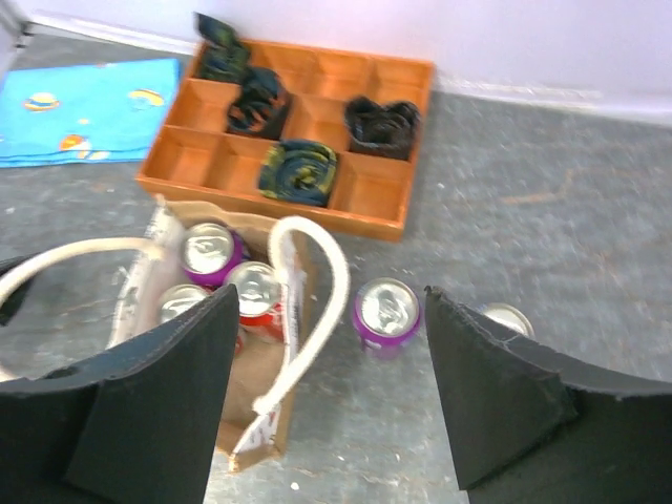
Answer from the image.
Which is closer: the spot at (568,111), the spot at (155,257)?
the spot at (155,257)
How much is the distance from the spot at (643,130) to the spot at (568,111)?
9.9 cm
What depth does the camera see the spot at (617,211) at?
51.3 cm
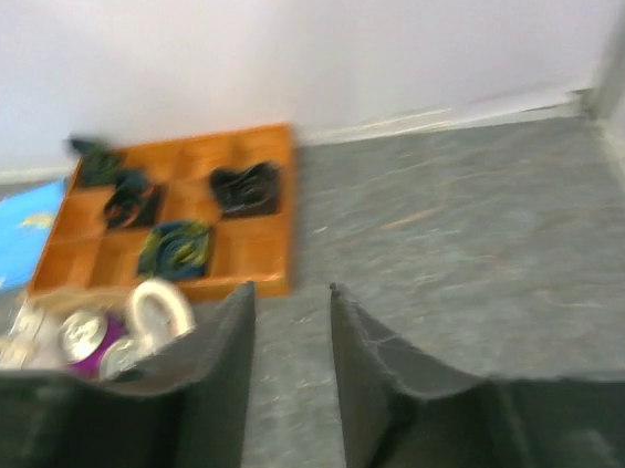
Which is closer: the spot at (249,415), the spot at (40,289)?
the spot at (249,415)
How much is the distance from the spot at (454,18) to the spot at (52,253)?
60.7 cm
What depth does the camera see the spot at (54,331) at?
41.5 cm
